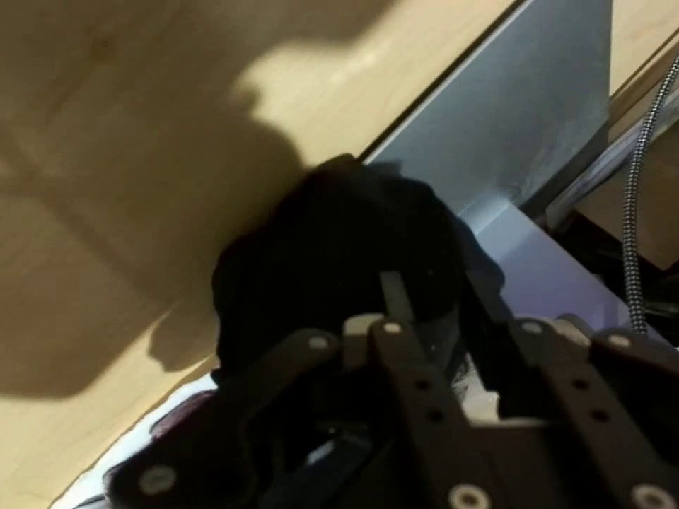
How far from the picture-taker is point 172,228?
7.86 inches

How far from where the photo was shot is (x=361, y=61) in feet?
0.65

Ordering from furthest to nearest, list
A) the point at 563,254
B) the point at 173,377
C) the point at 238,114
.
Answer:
the point at 563,254
the point at 173,377
the point at 238,114

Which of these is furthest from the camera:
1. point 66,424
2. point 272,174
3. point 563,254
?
point 563,254

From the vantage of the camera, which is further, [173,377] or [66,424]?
[173,377]

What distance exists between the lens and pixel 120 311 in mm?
214

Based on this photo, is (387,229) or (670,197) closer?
(387,229)

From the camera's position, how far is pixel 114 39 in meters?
0.14

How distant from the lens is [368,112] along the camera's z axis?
0.717 ft

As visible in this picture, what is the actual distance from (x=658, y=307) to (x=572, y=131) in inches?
4.42

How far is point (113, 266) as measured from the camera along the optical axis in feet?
0.64

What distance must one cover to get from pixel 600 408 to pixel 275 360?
6.3 cm

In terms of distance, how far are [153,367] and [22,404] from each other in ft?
0.18

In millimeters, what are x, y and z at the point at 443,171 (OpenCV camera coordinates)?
(52, -42, 263)

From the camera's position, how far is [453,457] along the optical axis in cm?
7.7

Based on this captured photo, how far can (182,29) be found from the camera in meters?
0.15

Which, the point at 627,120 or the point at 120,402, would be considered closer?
the point at 120,402

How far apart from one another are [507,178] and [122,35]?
0.23m

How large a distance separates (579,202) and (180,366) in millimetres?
290

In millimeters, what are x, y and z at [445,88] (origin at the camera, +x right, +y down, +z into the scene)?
(46, -72, 225)

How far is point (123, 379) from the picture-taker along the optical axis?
0.813ft

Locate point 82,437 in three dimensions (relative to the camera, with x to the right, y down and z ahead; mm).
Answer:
(-128, 91, 260)

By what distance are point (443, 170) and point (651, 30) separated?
0.16 metres
